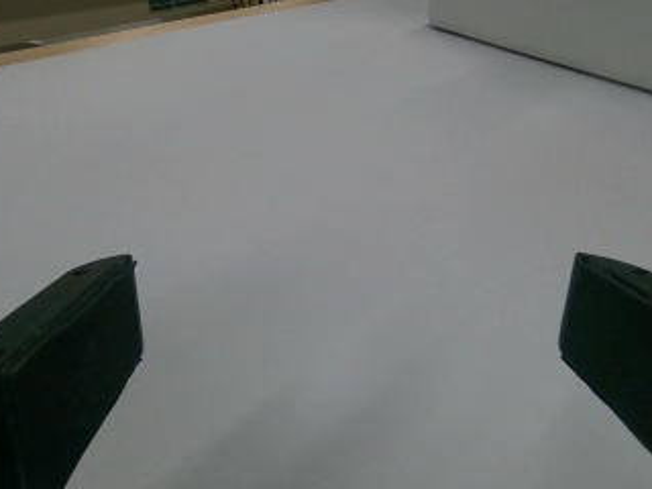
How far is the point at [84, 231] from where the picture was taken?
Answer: The camera is 187 millimetres from the point at [84, 231].
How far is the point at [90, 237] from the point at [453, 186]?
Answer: Best guess: 177 millimetres.
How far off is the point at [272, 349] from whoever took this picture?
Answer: That's 151 millimetres.
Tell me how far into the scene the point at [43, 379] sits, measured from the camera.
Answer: 60 millimetres, roughly.
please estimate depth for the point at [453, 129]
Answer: Approximately 284 millimetres.
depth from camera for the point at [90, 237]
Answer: I'd estimate 185 millimetres.
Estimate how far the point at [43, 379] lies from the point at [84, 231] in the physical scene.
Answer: Roughly 146 millimetres.
